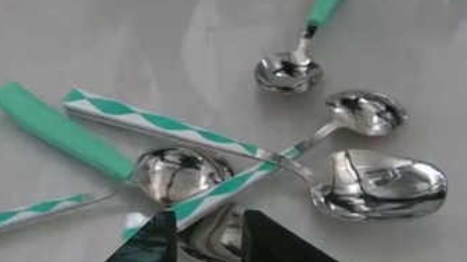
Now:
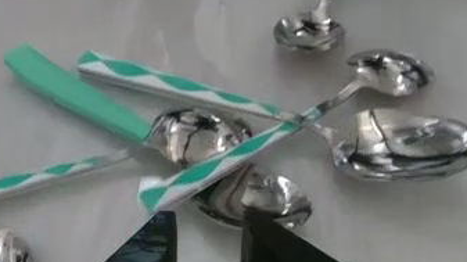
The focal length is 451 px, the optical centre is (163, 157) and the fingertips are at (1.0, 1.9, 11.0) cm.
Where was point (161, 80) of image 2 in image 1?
[145, 119]
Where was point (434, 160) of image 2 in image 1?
[403, 201]
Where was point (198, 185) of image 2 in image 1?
[180, 224]
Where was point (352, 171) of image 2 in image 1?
[329, 210]
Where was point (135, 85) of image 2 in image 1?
[120, 123]
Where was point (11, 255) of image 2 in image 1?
out of view
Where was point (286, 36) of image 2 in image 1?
[266, 77]
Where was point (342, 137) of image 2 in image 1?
[320, 178]
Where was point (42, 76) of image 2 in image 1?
[30, 115]
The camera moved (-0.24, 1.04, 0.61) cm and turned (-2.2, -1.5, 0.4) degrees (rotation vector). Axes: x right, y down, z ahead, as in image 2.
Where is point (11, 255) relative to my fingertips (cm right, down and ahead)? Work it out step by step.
Match in image 1: out of view, so can't triangulate
Estimated depth ≈ 18.6 cm
Right of the camera = (x - centre x) · depth / focal length = (11 - 163) · 18.6 / 451 = -6.3 cm
Down from the camera = (y - centre y) · depth / focal length = (255 - 157) · 18.6 / 451 = 4.0 cm
From the fingertips = (right, down, depth) - fingertips = (-6.3, 4.0, 18.6) - (1.0, 1.9, 11.0) = (-7.3, 2.1, 7.6) cm
Between the fingers? no
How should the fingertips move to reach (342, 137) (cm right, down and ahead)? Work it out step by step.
Match in image 1: (320, 178)
Lens distortion: small
Corrected for the turn = (320, 178) rotated by (2.2, 1.5, -0.4) degrees = (333, 160)
Shift in y = 160 - 137 = 23 px
Pixels from centre = 160 - 157 = 3 px
Depth = (focal length · move down - pixels from centre · move ahead) / shift = (451 · 1.04 - 3 · 0.61) / 23 = (469.04 - 1.83) / 23 = 467.21 / 23 = 20.3 cm
Right of the camera = (x - centre x) · depth / focal length = (342 - 163) · 20.3 / 451 = 8.1 cm
Down from the camera = (y - centre y) · depth / focal length = (137 - 157) · 20.3 / 451 = -0.9 cm
From the fingertips = (right, down, depth) - fingertips = (8.1, -0.9, 20.3) - (1.0, 1.9, 11.0) = (7.1, -2.8, 9.3) cm
Between the fingers? no
